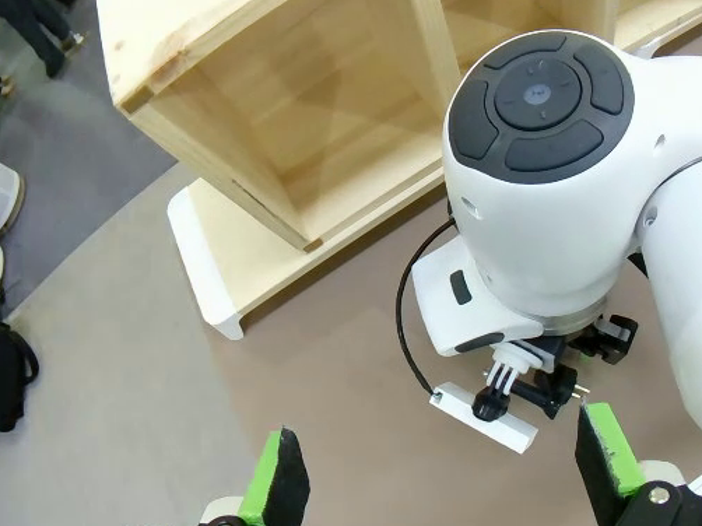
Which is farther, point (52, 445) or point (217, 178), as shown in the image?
point (52, 445)

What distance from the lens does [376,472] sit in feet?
1.614

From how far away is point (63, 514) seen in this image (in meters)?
1.582

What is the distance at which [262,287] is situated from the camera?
538 mm

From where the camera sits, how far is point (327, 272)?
57.7 centimetres

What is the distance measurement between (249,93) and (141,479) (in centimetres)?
144.6

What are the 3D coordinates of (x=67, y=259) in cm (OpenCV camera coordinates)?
(-120.0, -2.5, 191.9)

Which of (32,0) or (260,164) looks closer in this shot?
(260,164)

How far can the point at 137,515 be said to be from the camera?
1468 millimetres

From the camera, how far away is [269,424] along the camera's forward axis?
1.798 ft

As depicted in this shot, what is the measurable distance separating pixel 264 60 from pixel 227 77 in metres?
0.044

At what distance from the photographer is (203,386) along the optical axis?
1.513 m

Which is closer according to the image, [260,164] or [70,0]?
[260,164]

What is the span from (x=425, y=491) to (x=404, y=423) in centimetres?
7.4

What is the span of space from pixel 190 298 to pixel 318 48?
1.248m

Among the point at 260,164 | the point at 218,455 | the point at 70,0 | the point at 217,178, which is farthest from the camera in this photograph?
the point at 70,0

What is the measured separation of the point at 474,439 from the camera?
46.9 cm

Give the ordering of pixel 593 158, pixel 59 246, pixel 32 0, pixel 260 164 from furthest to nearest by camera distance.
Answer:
1. pixel 32 0
2. pixel 59 246
3. pixel 260 164
4. pixel 593 158

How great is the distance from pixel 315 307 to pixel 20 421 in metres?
1.962

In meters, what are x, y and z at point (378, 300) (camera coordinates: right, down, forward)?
(0.029, 0.040, 0.547)

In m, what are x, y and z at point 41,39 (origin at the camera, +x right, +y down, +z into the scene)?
(-1.708, -1.223, 2.221)

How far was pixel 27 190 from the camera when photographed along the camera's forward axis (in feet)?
7.176

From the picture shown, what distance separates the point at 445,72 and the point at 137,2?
248 mm
